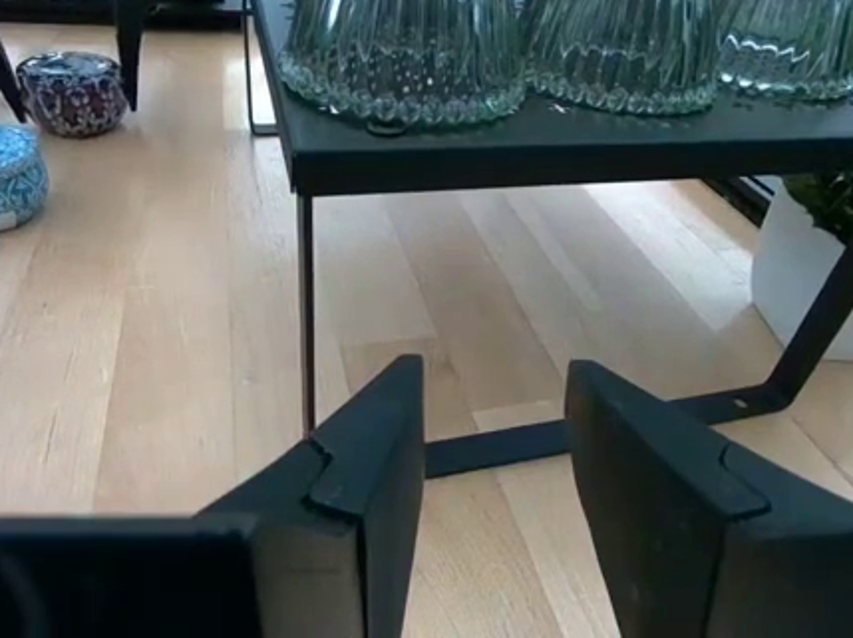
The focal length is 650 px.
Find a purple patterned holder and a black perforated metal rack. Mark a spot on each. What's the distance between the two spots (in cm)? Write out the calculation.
Purple patterned holder: at (68, 80), depth ≈ 40.4 cm
Black perforated metal rack: at (561, 144), depth ≈ 16.2 cm
Difference in the image plane ≈ 28.2 cm
Depth difference = 40.4 − 16.2 = 24.2 cm
Distance = √(difference in the image plane² + depth difference²) = √(28.2² + 24.2²) = 37.2 cm
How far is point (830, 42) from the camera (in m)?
0.200
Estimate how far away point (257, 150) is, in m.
0.437
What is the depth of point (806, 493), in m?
0.063
